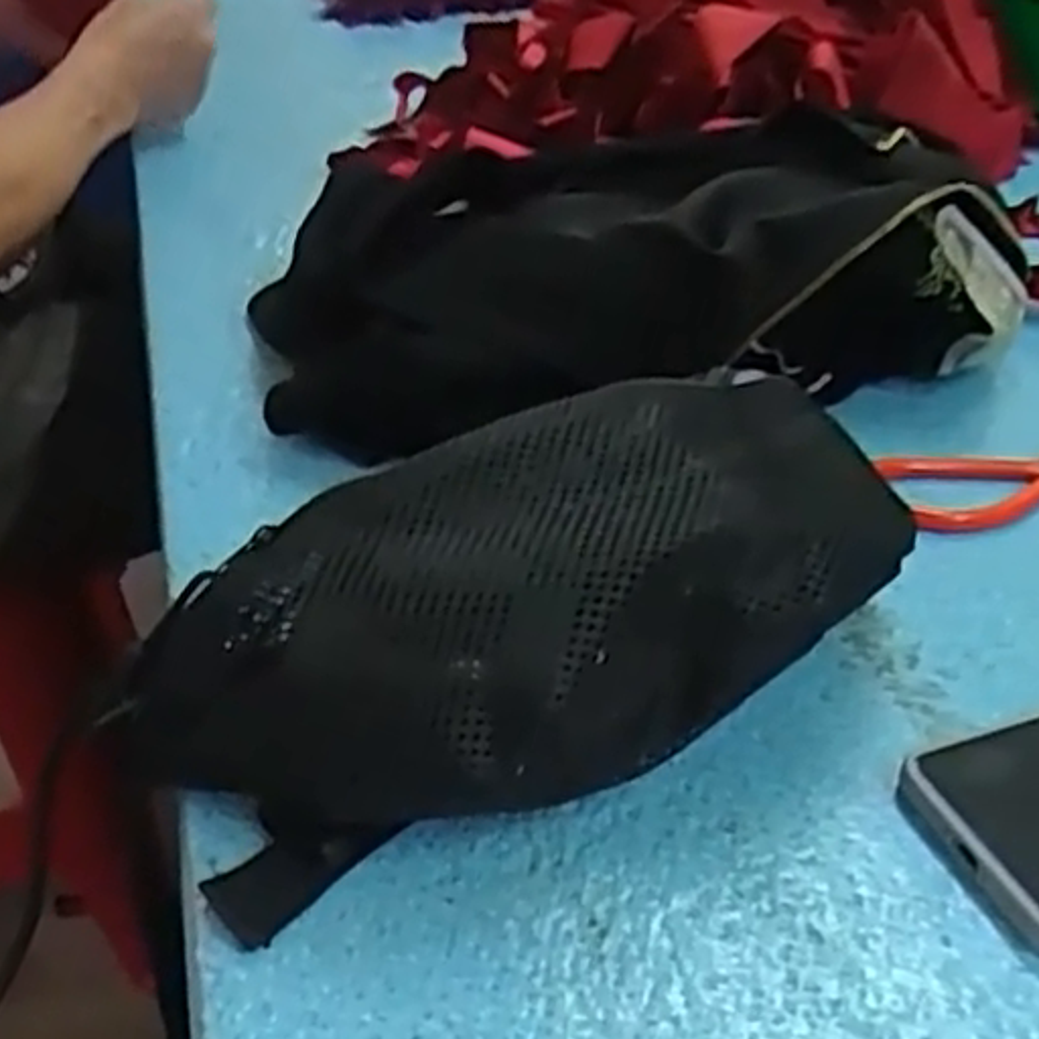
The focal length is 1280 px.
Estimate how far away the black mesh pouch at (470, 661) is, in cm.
39.7
